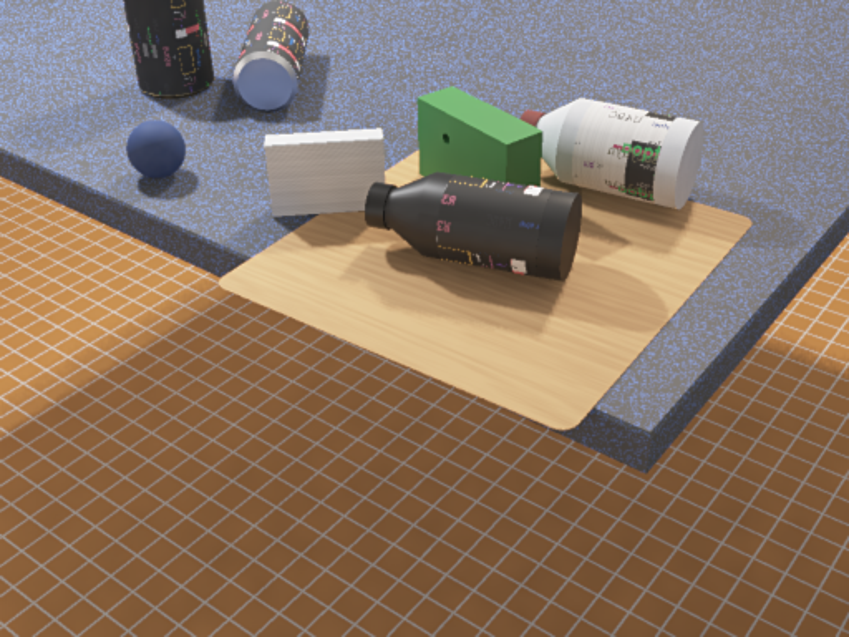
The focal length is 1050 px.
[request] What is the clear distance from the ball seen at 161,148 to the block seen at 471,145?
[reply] 17 centimeters
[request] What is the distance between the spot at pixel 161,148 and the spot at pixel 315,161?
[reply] 13 centimeters
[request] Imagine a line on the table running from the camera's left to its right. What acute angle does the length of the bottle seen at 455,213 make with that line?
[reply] 20 degrees
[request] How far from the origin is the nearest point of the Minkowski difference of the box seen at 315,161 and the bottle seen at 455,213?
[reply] 3 centimeters
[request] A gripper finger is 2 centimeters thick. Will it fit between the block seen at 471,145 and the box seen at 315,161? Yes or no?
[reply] yes
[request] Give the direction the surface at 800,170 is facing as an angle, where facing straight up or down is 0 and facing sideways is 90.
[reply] 0 degrees
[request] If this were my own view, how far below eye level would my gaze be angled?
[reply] 35 degrees
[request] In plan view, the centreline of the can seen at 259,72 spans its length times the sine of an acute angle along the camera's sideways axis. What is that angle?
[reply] 0 degrees
